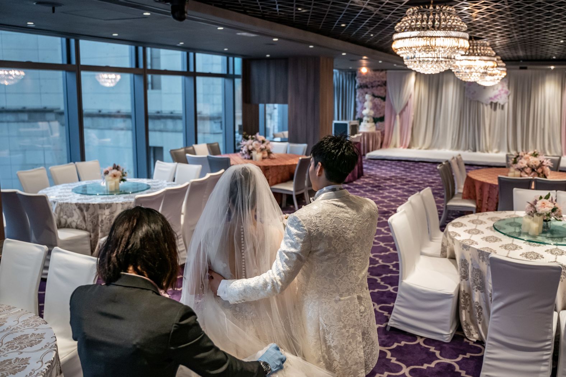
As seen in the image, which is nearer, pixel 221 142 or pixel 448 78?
pixel 221 142

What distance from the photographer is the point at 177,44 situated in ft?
28.2

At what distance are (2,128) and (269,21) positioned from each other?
4153mm

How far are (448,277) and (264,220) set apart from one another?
2152 millimetres

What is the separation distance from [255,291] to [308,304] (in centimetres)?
27

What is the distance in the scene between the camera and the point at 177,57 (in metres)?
10.0

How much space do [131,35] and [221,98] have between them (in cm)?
433

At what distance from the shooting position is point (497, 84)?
14812mm

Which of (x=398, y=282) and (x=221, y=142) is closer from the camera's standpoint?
(x=398, y=282)

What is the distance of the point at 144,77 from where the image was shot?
9.16m

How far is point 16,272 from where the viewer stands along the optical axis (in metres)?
2.88

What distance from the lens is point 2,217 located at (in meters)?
3.58

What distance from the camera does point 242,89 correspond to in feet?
38.0

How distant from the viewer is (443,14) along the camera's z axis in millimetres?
5086

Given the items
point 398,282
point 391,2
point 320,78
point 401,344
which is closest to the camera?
point 401,344

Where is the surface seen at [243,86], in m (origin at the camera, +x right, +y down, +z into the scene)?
(-0.91, -2.34, 11.54)

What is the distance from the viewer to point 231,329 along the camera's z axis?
2.29 metres

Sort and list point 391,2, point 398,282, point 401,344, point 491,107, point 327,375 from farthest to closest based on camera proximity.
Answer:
point 491,107, point 391,2, point 398,282, point 401,344, point 327,375

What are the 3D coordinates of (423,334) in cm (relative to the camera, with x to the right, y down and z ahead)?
(108, 112, 385)

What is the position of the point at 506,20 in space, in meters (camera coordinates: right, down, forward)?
(3.18, -2.39, 7.18)

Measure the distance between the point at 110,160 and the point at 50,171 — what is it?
9.13ft

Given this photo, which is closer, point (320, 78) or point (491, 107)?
point (320, 78)

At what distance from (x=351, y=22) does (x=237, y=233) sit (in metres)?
5.92
